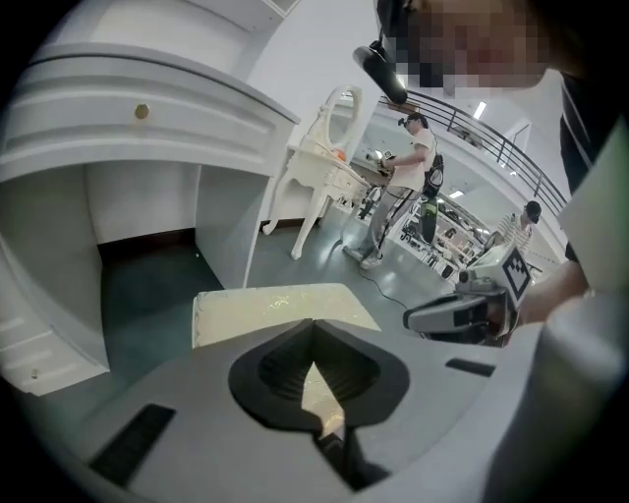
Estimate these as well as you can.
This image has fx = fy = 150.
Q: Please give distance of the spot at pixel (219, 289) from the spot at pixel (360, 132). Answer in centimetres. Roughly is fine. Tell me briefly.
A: Approximately 219 centimeters.
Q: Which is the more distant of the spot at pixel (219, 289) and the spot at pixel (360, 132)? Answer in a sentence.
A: I think the spot at pixel (360, 132).
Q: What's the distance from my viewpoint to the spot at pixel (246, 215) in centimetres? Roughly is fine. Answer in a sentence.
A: The depth is 45 centimeters.
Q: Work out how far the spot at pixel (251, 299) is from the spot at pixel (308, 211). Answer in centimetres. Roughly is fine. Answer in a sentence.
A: My estimate is 86 centimeters.
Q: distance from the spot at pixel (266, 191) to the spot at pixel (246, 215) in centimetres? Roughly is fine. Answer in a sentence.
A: It comes to 12 centimeters.
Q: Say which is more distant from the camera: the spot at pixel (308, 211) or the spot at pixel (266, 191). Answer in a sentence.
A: The spot at pixel (308, 211) is further.
